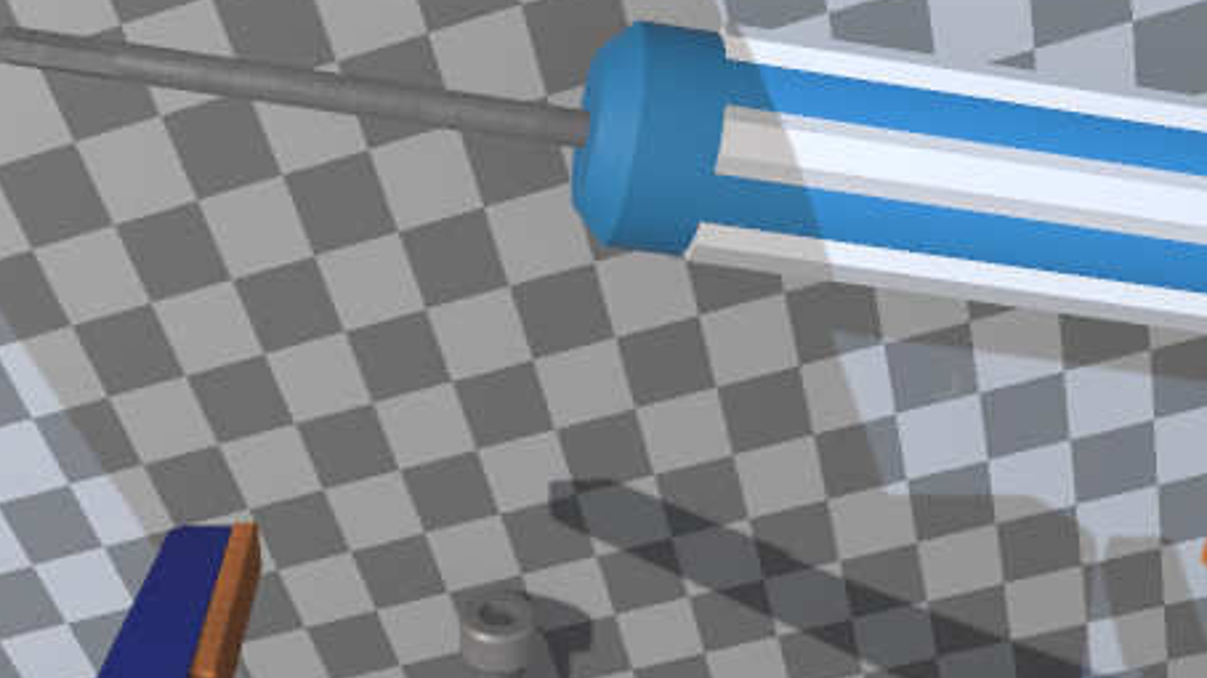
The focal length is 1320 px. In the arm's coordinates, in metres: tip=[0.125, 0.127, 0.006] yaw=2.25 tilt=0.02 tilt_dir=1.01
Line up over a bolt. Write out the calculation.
Bolt: at (498, 663)
Where the gripper would land: (680, 361)
Gap right in the picture ≈ -0.020 m
Gap up in the picture ≈ -0.034 m
Picture right, in the arm's axes = (cos(yaw), sin(yaw)) = (cos(2.25), sin(2.25)) = (-0.628, 0.778)
Picture up, in the arm's axes = (-sin(yaw), cos(yaw)) = (-0.778, -0.628)
Move = gap right * picture right + gap up * picture up = -0.020 * (-0.628, 0.778) + (-0.034) * (-0.778, -0.628) = (0.039, 0.006) m
Target = tip + move = (0.125, 0.127) + (0.039, 0.006) = (0.164, 0.133) m
Length of the move = sqrt(0.039^2 + 0.006^2) = 0.039 m
Lined up already (within 0.02 m)? 0.039 >= 0.02, so no
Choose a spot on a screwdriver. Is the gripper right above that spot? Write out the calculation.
Screwdriver: at (883, 168)
Where the gripper would land: (680, 361)
Gap right in the picture ≈ 0.013 m
Gap up in the picture ≈ 0.029 m
Picture right, in the arm's axes = (cos(yaw), sin(yaw)) = (cos(2.25), sin(2.25)) = (-0.628, 0.778)
Picture up, in the arm's axes = (-sin(yaw), cos(yaw)) = (-0.778, -0.628)
Move = gap right * picture right + gap up * picture up = 0.013 * (-0.628, 0.778) + 0.029 * (-0.778, -0.628) = (-0.031, -0.008) m
Target = tip + move = (0.125, 0.127) + (-0.031, -0.008) = (0.094, 0.119) m
Length of the move = sqrt((-0.031)^2 + (-0.008)^2) = 0.032 m
Lined up (within 0.02 m)? 0.032 >= 0.02, so no
